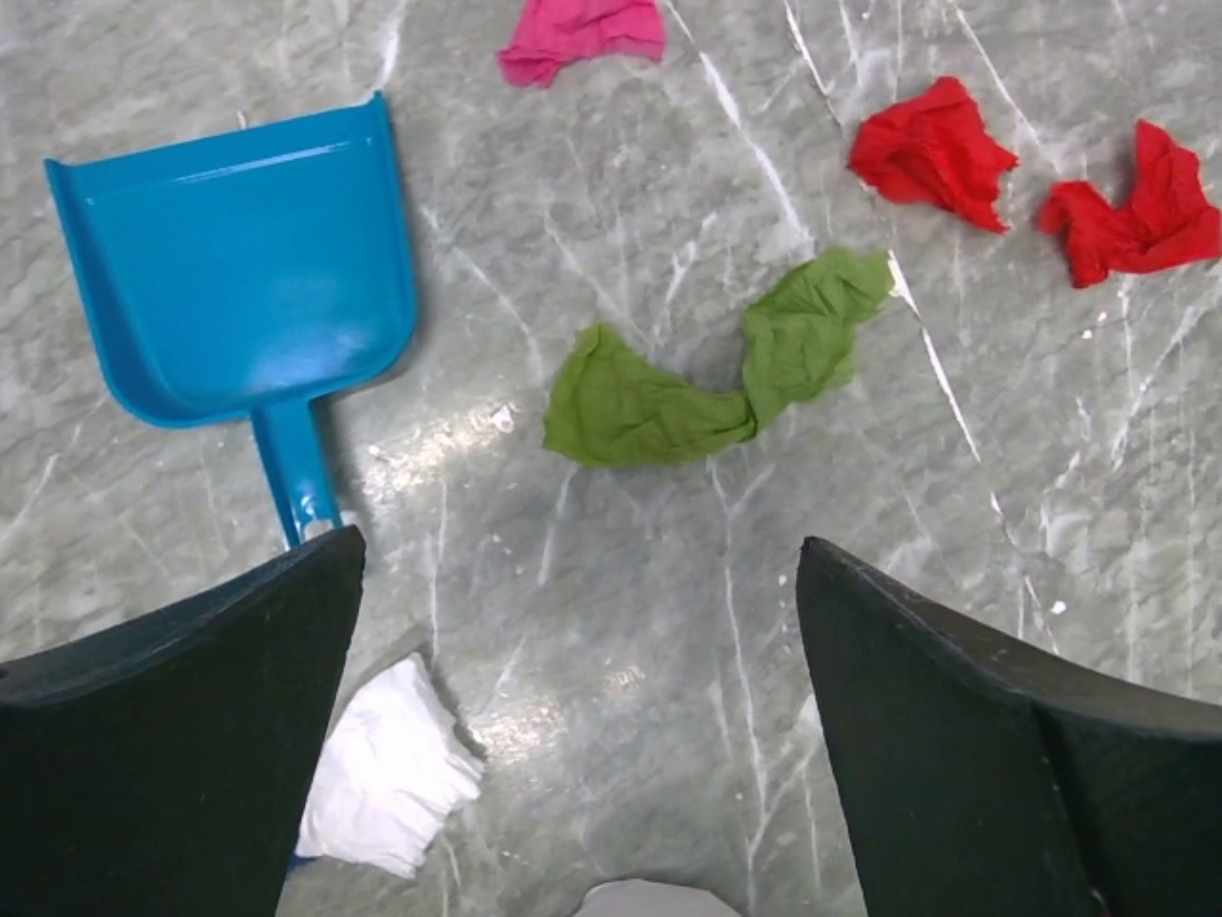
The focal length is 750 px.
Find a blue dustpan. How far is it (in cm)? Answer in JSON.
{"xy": [243, 262], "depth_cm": 29.0}
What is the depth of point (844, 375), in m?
0.305
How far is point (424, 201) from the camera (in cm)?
29.9
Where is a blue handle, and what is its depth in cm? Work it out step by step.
Pixel: (291, 449)
Opposite edges: (277, 404), (311, 524)
Size in the image = √((311 − 277)² + (524 − 404)²) = 125 px
Actual size ≈ 4.6 cm
Distance from the camera = focal length × actual size / size in the image = 750 × 4.6 / 125 = 27.6 cm
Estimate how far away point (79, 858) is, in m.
0.072
